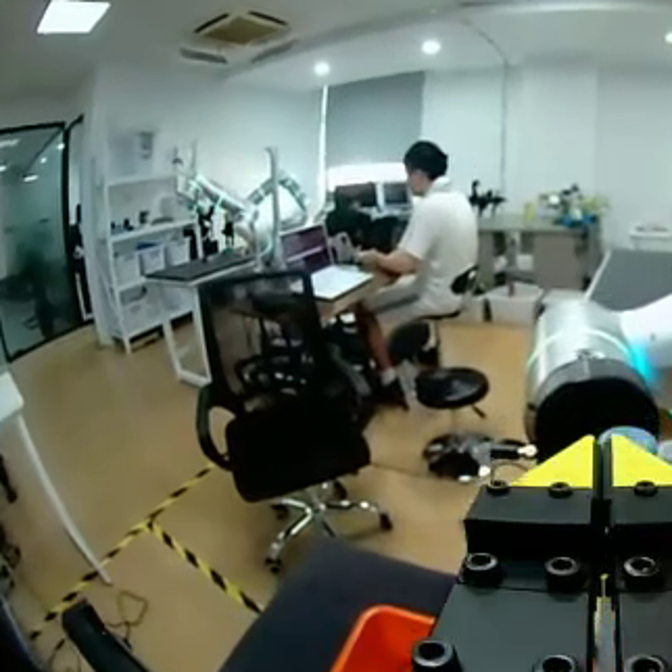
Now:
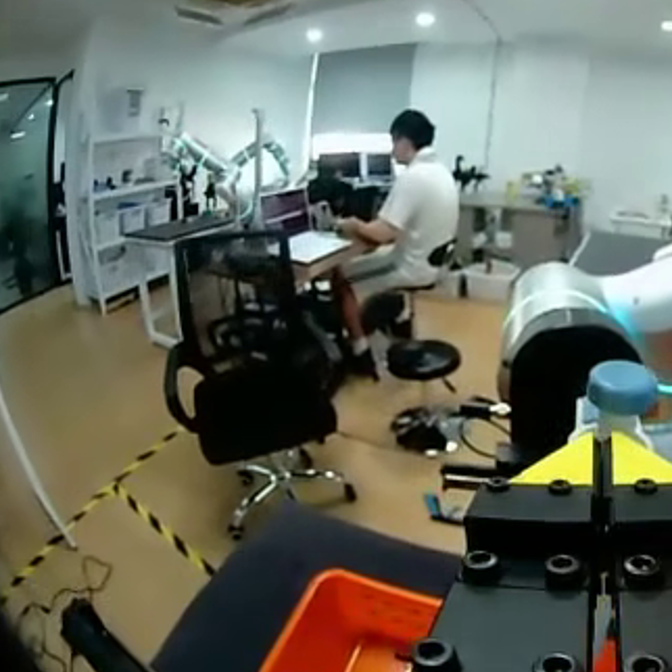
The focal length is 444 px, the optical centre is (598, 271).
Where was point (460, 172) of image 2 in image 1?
[476, 196]
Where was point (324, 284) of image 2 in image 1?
[349, 317]
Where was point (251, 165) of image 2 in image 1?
[268, 202]
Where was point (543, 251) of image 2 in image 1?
[565, 271]
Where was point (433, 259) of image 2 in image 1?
[455, 287]
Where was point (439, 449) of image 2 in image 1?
[471, 474]
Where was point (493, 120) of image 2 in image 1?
[506, 142]
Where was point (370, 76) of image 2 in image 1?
[380, 105]
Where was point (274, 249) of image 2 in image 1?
[297, 287]
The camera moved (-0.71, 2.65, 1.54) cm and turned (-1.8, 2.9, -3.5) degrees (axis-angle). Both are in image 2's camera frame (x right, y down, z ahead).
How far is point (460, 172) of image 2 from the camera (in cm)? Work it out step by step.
Same point in image 1: (476, 196)
Lens distortion: too large to triangulate
Depth ≈ 425.7 cm
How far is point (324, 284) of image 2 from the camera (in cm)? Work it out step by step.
Same point in image 1: (349, 317)
Lens distortion: too large to triangulate
Depth ≈ 229.6 cm
